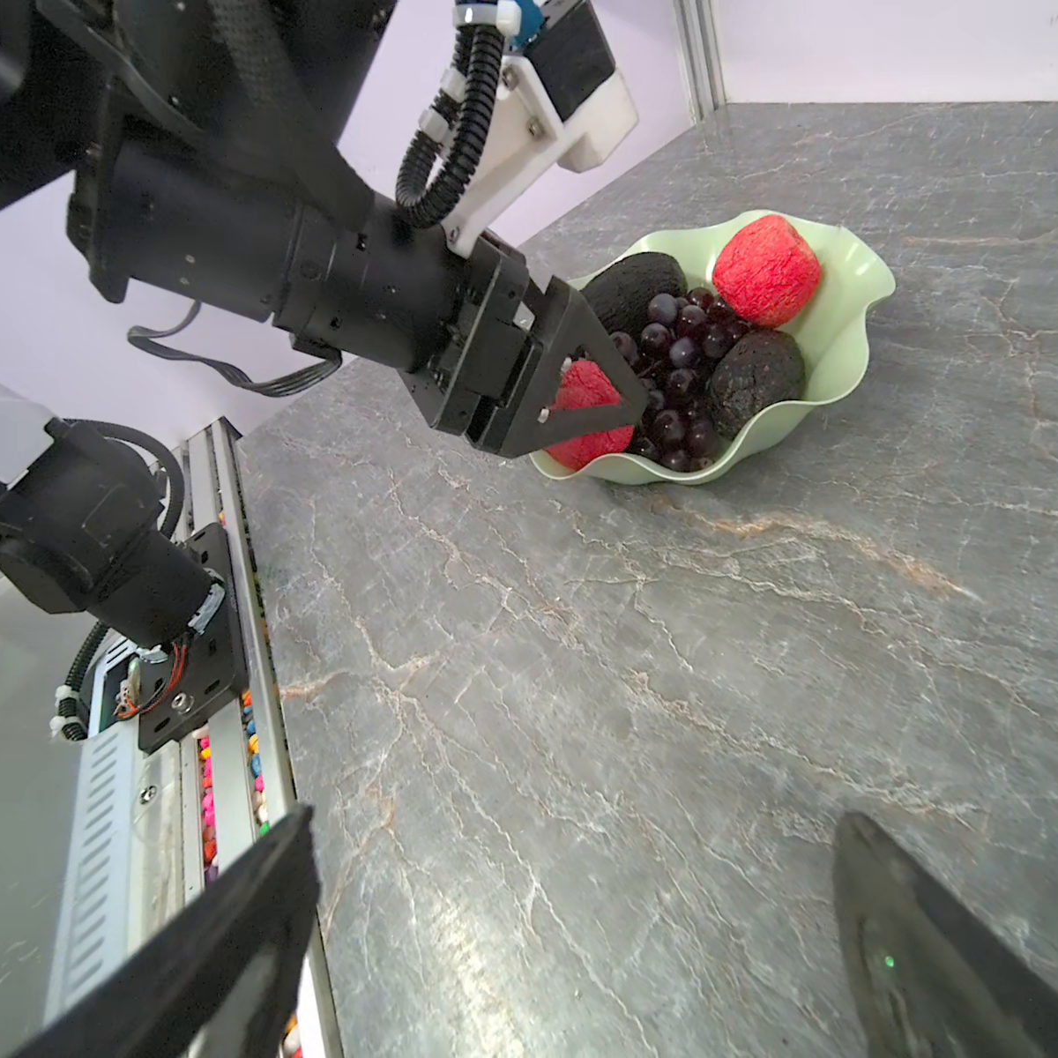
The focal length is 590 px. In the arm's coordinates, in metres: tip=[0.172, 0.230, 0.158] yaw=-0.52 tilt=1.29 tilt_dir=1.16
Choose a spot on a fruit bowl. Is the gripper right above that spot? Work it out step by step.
Fruit bowl: at (847, 270)
Going straight down, the gripper lands at: (730, 1009)
Error right in the image: about 0.134 m
Error up in the image: about 0.287 m
Image right, in the arm's axes = (cos(yaw), sin(yaw)) = (cos(-0.52), sin(-0.52)) = (0.868, -0.497)
Image up, in the arm's axes = (-sin(yaw), cos(yaw)) = (0.497, 0.868)
Move = error right * image right + error up * image up = 0.134 * (0.868, -0.497) + 0.287 * (0.497, 0.868) = (0.259, 0.183) m
Target = tip + move = (0.172, 0.230) + (0.259, 0.183) = (0.431, 0.413) m
Length of the move = sqrt(0.259^2 + 0.183^2) = 0.317 m
Lined up (within 0.02 m)? 0.317 >= 0.02, so no
